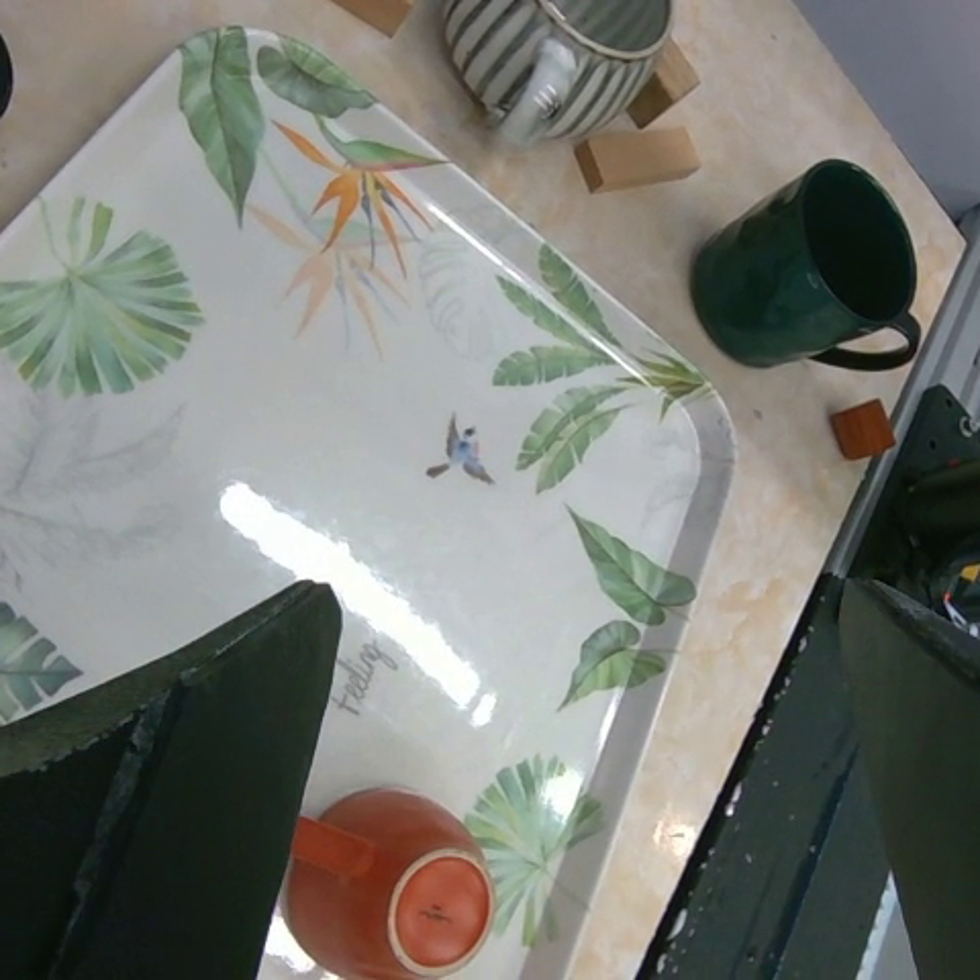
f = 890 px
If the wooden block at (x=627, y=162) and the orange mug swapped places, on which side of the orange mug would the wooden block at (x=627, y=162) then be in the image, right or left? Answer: Left.
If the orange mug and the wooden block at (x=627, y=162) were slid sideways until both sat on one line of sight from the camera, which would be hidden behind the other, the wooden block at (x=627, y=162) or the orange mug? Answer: The wooden block.
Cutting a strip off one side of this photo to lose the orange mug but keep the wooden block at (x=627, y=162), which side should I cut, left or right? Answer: Left.
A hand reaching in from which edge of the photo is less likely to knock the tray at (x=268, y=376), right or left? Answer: Right.
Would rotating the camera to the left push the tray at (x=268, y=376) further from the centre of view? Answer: No.
